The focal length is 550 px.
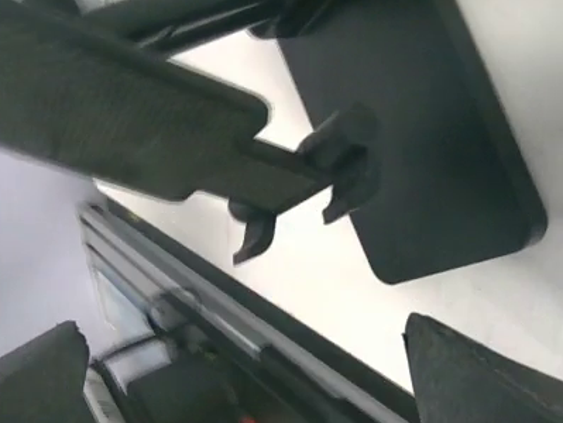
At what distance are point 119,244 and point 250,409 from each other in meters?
0.23

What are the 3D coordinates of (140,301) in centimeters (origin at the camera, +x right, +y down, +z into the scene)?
(-12.9, 8.2, 49.2)

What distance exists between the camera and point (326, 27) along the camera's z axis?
19.8 cm

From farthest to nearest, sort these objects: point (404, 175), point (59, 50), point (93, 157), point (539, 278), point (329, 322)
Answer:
point (329, 322)
point (404, 175)
point (539, 278)
point (93, 157)
point (59, 50)

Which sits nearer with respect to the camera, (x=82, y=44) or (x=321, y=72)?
(x=82, y=44)

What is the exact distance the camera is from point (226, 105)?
13.1 cm

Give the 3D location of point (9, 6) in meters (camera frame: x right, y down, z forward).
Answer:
(-0.053, -0.040, 0.108)

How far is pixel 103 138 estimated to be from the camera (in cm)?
13.6

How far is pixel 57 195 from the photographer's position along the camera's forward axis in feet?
1.88

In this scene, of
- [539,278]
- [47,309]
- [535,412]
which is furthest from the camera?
[47,309]

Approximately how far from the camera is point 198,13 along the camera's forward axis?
15.1 cm

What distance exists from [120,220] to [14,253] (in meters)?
0.13

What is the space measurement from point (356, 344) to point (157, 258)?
0.25 meters

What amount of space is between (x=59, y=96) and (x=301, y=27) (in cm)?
10.5

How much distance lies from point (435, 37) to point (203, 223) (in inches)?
8.20

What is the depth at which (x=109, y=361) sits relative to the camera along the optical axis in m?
0.34

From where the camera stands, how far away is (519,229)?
15.8cm

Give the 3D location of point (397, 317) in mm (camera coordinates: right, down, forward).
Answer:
(46, 43, 219)

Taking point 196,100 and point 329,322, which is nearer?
point 196,100

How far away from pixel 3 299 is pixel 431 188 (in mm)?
525

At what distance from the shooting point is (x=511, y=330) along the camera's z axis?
17.6 centimetres

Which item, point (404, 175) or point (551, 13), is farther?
point (404, 175)

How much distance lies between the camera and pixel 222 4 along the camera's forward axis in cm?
15.5
